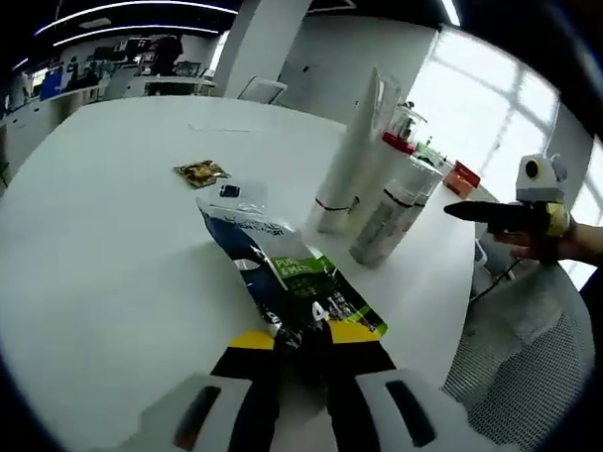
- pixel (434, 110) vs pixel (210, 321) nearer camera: Pixel (210, 321)
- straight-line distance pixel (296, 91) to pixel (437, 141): 2364 millimetres
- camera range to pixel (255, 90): 1037 millimetres
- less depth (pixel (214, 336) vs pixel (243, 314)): Pixel (214, 336)
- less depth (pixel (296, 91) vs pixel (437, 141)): Pixel (437, 141)
